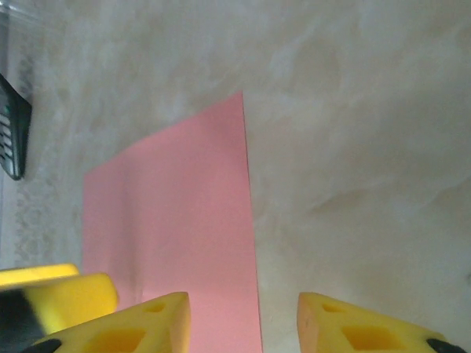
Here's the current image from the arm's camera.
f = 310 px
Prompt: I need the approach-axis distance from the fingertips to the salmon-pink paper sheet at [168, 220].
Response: The salmon-pink paper sheet at [168, 220] is 8.3 centimeters ahead.

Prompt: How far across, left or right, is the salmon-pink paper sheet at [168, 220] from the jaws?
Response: Close to 4.3 centimeters to the left.

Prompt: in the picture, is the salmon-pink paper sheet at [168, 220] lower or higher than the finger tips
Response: In the picture, the salmon-pink paper sheet at [168, 220] appears higher than the finger tips.

